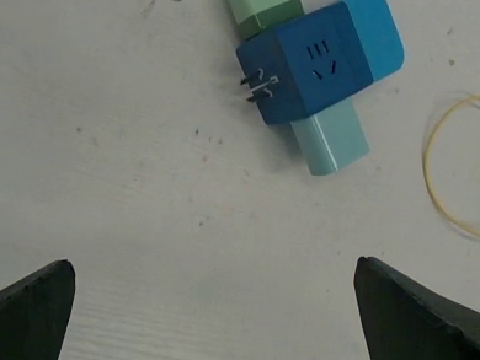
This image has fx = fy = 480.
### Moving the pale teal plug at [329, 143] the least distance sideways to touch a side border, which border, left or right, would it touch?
right

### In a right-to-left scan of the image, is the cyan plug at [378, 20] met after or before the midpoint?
before

